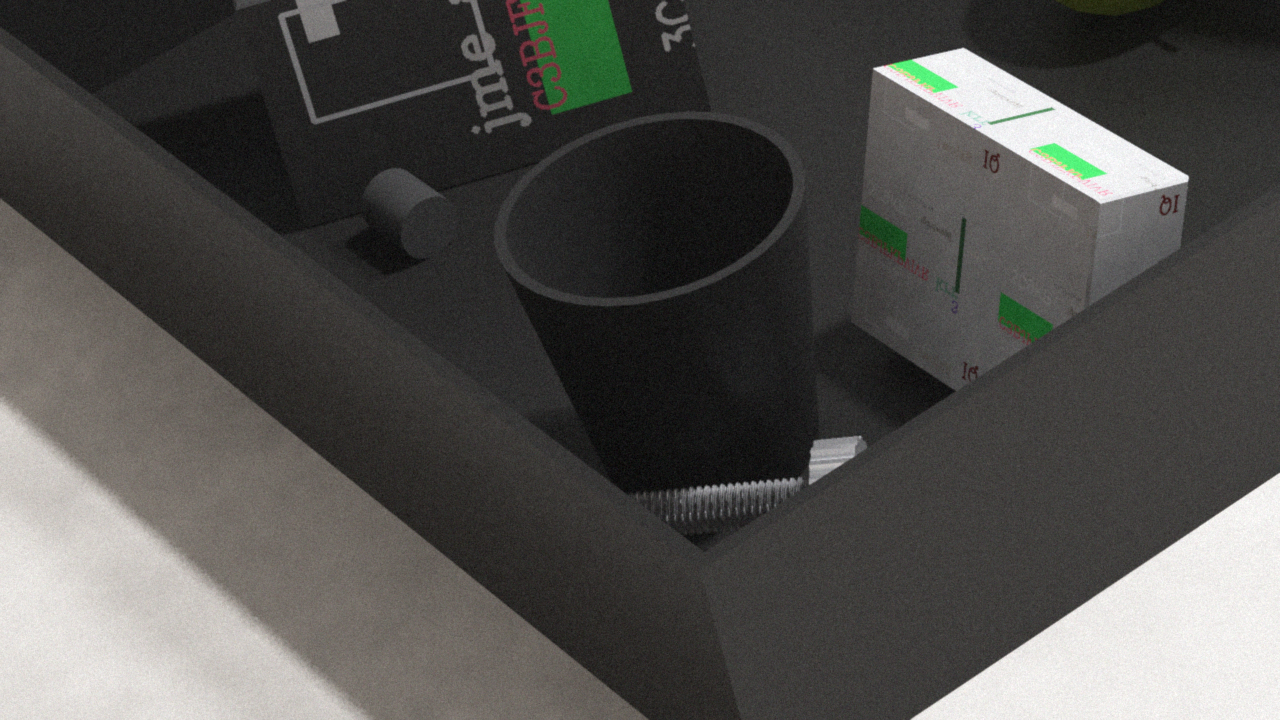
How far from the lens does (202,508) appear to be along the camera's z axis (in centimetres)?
119.5

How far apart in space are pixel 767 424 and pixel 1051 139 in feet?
0.320

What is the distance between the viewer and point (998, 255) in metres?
1.120

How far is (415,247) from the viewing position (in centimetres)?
125.1

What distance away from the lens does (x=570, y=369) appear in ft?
3.670

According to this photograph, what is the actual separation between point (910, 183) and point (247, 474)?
19.3cm

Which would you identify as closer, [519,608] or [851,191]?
[519,608]

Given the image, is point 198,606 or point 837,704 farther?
point 198,606

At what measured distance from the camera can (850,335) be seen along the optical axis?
1.188 meters

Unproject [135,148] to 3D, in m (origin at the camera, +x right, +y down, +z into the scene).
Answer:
(-0.130, -0.055, 1.199)

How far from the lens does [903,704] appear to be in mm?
1070

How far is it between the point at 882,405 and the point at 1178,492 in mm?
97

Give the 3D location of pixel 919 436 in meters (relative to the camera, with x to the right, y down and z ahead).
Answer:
(0.063, 0.017, 1.037)

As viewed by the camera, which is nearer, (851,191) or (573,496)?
(573,496)

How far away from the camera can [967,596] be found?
1.068 m

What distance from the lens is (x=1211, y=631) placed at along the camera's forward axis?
107.5 centimetres

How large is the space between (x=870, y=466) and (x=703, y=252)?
0.144 m
